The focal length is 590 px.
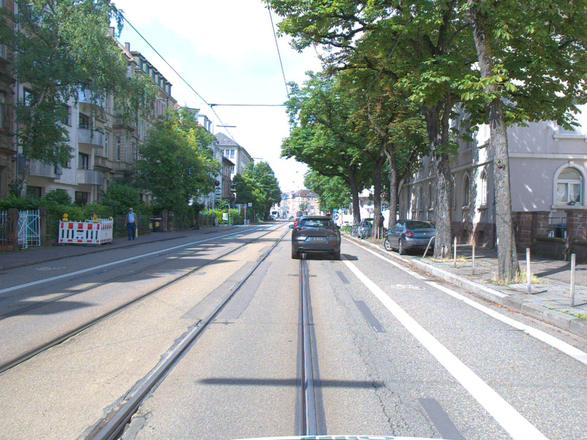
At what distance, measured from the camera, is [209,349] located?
6.91 meters

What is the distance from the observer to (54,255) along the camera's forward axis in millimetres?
22496

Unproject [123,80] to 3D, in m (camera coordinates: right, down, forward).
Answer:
(-8.39, -6.61, 29.65)

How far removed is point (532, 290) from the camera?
1232cm

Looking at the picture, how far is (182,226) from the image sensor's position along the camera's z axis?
56.0m

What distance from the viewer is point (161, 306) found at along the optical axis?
10.2 m

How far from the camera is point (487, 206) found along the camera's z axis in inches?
1121

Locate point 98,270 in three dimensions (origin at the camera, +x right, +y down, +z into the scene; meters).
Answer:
(-5.35, 1.33, 16.53)

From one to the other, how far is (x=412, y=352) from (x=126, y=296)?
646 cm

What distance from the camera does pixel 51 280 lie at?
1424 centimetres

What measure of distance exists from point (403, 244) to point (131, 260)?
11113 millimetres

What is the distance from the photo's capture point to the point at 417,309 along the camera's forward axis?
1031 cm

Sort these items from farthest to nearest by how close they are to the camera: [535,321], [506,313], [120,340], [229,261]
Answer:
1. [229,261]
2. [506,313]
3. [535,321]
4. [120,340]

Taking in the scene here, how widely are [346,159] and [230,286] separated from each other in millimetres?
38449

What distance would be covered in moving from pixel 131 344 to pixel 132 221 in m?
27.6

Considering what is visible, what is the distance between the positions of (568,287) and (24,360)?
10.4 metres

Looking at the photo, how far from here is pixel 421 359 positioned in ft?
21.6

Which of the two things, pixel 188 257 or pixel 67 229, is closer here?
pixel 188 257

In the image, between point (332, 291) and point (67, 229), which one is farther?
point (67, 229)

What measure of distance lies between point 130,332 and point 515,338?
514 centimetres

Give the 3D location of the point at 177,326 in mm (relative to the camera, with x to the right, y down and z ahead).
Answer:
(-1606, 1412, 8276)

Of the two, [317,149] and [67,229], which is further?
[317,149]

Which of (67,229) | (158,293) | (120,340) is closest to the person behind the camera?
(120,340)
